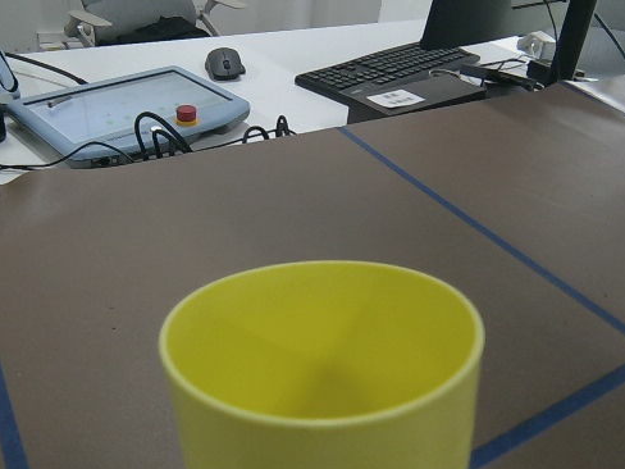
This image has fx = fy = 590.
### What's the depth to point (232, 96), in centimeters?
That's 89.5 cm.

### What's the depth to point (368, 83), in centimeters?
That's 104.5 cm.

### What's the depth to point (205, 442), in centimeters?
That's 11.9 cm.

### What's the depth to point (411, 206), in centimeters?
That's 55.9 cm.

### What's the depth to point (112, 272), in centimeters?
That's 43.5 cm.

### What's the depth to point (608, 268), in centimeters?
That's 51.0 cm.

